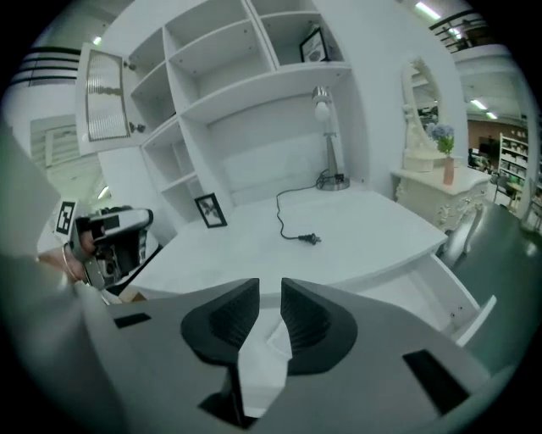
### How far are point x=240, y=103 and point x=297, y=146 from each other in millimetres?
approximately 351 millimeters

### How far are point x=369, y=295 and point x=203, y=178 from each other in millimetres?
approximately 684 millimeters

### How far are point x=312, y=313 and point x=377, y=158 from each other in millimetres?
approximately 937 millimeters

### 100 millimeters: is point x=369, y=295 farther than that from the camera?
yes

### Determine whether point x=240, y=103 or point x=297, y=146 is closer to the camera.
point x=240, y=103

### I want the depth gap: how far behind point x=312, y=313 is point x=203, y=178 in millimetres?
approximately 429 millimeters

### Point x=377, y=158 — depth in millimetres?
approximately 616 millimeters

